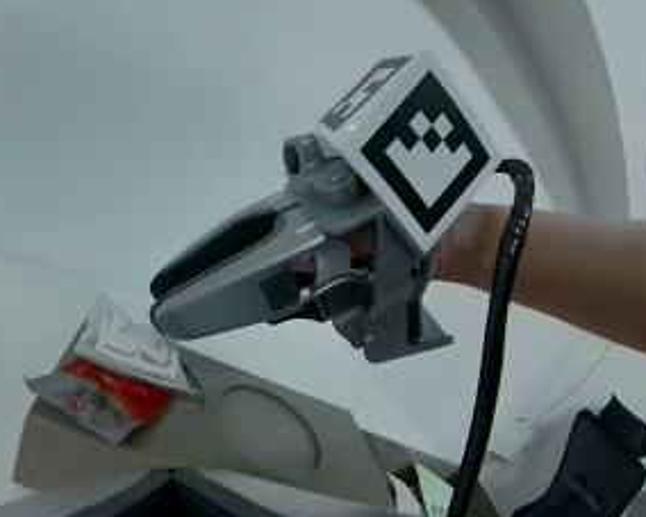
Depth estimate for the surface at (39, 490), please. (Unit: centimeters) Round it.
11 centimeters
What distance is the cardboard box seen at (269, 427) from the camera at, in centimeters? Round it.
22 centimeters
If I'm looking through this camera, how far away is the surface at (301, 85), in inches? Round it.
18 inches
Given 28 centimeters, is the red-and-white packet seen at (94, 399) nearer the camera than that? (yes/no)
Yes
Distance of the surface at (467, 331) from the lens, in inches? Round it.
40 inches
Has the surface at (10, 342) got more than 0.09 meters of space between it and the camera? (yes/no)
Yes
